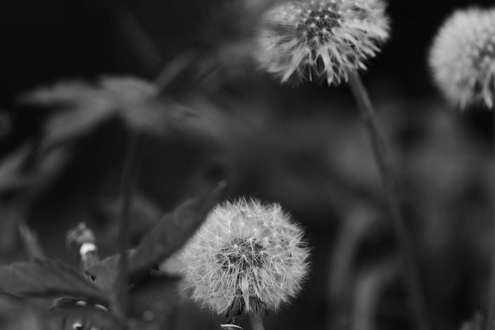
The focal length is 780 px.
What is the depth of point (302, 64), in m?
0.268
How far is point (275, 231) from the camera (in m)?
0.244
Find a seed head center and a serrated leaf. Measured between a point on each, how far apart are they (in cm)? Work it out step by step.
Seed head center: at (241, 255), depth ≈ 23.9 cm
Serrated leaf: at (98, 106), depth ≈ 33.1 cm
Offset in the image plane ≈ 8.1 cm
Depth offset = 33.1 - 23.9 = 9.2 cm
Distance = √(offset in the image plane² + depth offset²) = √(8.1² + 9.2²) = 12.3 cm
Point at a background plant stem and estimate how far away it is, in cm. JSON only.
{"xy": [126, 218], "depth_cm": 28.4}
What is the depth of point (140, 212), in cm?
34.1
